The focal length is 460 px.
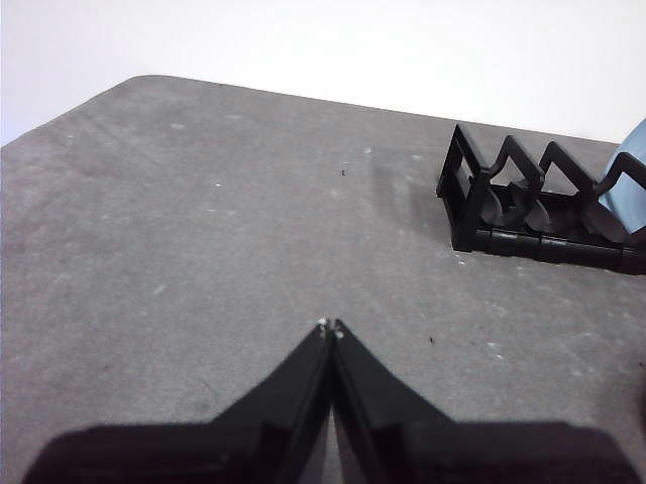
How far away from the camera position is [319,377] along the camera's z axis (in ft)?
0.326

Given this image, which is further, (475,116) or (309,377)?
(475,116)

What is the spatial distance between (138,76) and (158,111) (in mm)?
174

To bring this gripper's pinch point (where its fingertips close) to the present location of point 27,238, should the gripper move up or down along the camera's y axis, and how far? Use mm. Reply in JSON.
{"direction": "up", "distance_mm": 30}

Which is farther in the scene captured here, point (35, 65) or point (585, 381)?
point (35, 65)

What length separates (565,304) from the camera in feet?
1.169

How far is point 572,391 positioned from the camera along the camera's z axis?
0.929 ft

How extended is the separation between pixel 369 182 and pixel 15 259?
32.5 centimetres

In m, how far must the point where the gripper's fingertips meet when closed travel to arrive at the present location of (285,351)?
0.157

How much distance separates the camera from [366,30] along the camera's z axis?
2.218 ft

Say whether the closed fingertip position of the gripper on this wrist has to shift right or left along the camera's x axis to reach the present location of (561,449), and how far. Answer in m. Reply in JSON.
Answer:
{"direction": "right", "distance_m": 0.027}

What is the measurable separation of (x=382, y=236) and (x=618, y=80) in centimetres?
53.5

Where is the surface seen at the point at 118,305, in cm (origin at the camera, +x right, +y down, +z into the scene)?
(-13.7, 4.0, 29.8)

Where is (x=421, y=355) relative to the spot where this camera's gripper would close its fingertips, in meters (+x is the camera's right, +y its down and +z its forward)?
(0.058, 0.045, 0.160)

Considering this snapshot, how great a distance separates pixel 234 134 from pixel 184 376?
1.217 feet

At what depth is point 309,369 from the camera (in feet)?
0.321

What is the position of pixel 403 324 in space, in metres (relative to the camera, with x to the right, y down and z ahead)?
(0.050, 0.056, 0.316)

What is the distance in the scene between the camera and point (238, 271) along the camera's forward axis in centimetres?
34.1

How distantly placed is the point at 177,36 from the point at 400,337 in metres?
0.605

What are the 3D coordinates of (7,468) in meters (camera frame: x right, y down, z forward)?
(-0.145, 0.102, 0.205)

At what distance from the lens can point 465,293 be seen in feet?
1.156

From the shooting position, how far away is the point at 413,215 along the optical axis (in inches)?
17.60

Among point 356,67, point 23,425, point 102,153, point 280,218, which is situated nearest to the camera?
point 23,425

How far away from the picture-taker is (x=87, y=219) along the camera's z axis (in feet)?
1.221

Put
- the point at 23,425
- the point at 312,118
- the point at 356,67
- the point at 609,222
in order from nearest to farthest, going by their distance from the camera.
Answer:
the point at 23,425
the point at 609,222
the point at 312,118
the point at 356,67

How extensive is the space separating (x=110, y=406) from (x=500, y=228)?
0.325m

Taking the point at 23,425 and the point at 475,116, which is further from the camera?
the point at 475,116
